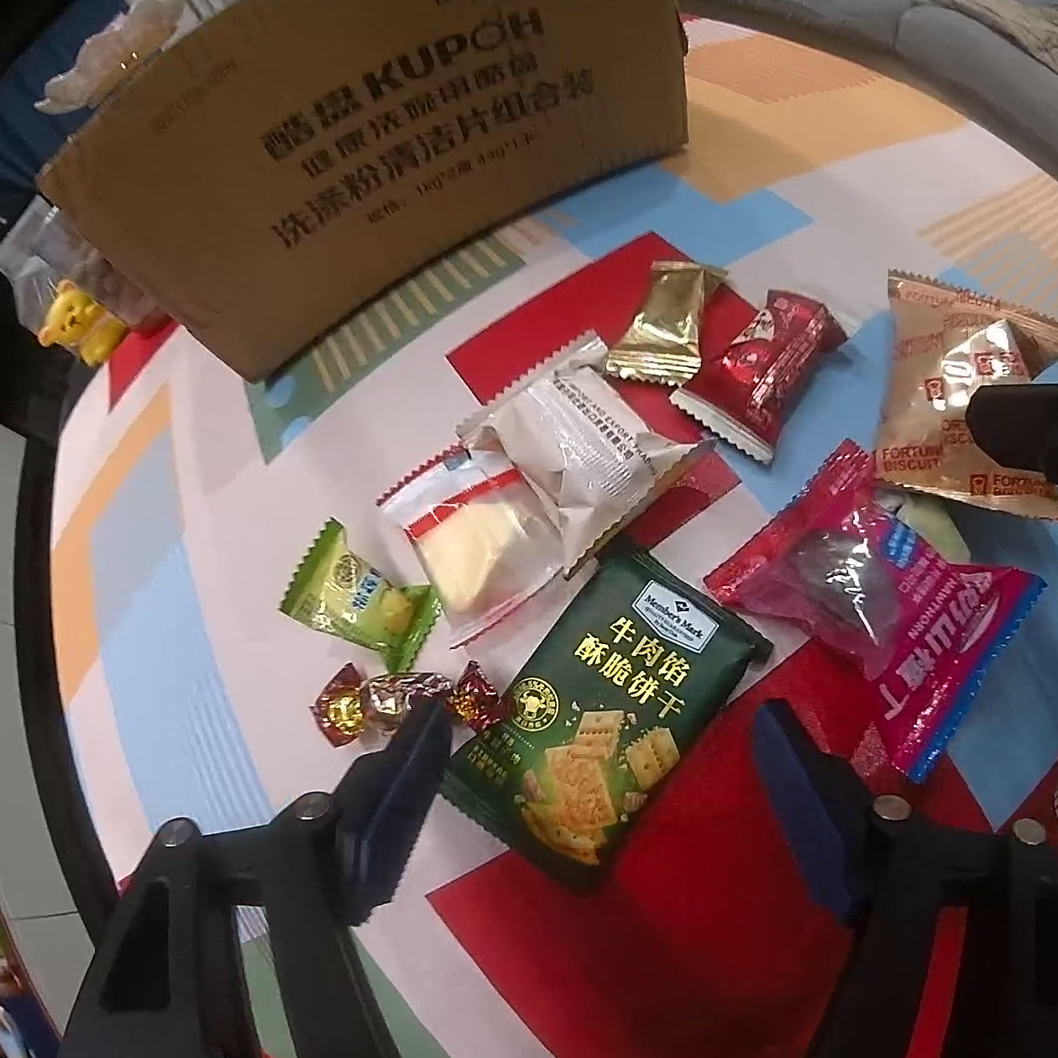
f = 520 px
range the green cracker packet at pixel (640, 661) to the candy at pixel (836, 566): 5 cm
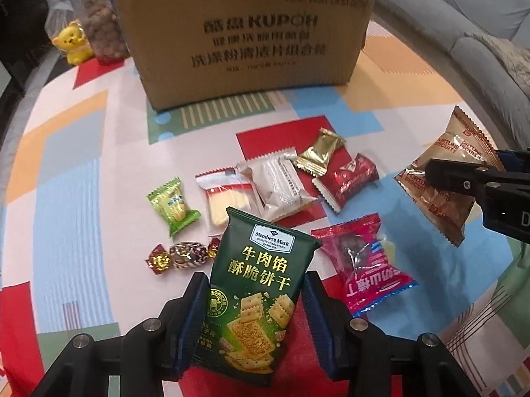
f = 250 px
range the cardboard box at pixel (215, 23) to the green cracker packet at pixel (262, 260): 19 cm
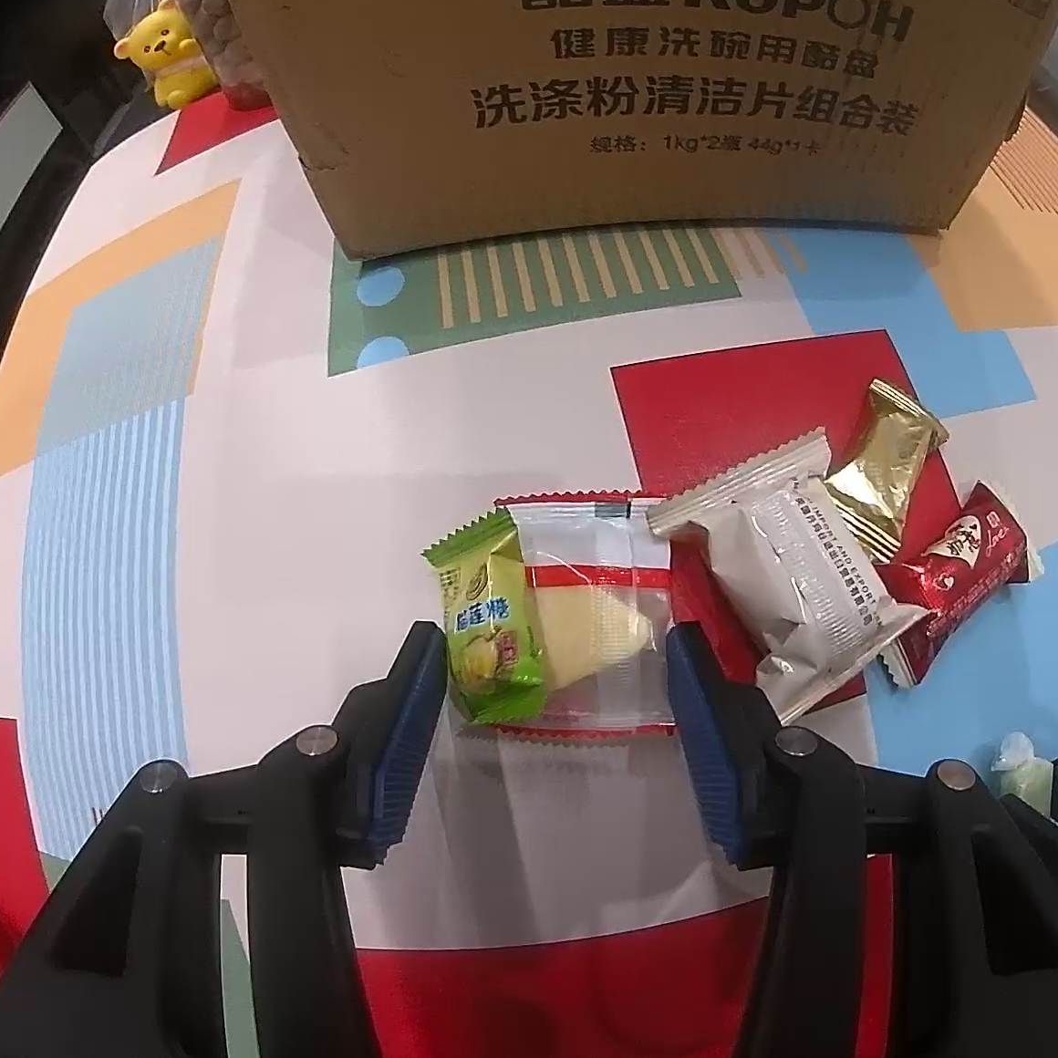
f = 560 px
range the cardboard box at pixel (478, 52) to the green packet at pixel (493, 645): 14 cm
